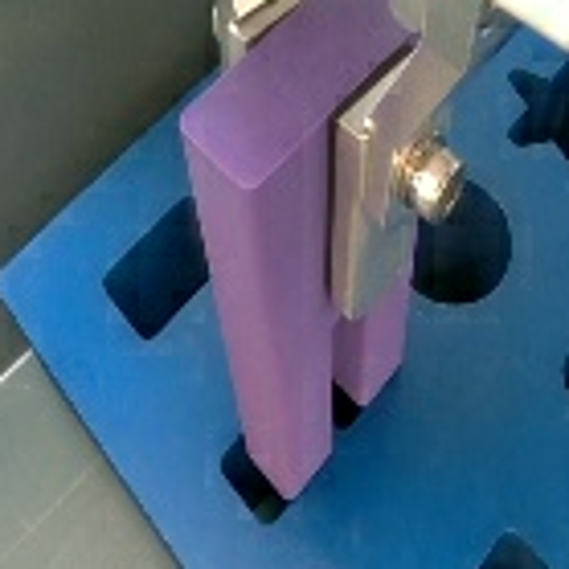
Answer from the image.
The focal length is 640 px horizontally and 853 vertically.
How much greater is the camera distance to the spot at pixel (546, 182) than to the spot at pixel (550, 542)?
5.7 centimetres
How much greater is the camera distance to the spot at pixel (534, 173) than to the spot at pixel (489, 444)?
4.5 centimetres
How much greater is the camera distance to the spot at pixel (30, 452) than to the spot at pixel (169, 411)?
5.2 centimetres
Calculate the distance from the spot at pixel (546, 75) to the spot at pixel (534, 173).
4.0 centimetres
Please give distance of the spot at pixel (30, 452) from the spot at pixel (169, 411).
8.6 centimetres
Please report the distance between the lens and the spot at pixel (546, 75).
25.7 centimetres
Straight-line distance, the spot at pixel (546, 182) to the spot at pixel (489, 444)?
8.4 centimetres
